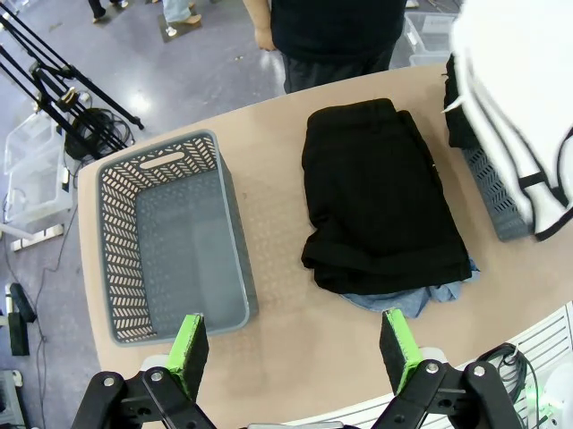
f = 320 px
deeper object, point [200, 264] vs point [199, 12] - point [199, 12]
camera-to-point [259, 63] distance - 5.6 ft
point [245, 14] camera depth - 6.0 ft
point [188, 118] to point [385, 225] straight line - 4.8 ft
range to point [188, 118] - 5.4 ft
sensor-to-point [186, 184] distance - 1.9 ft
spatial distance point [259, 63] to point [245, 14] - 1.6 ft
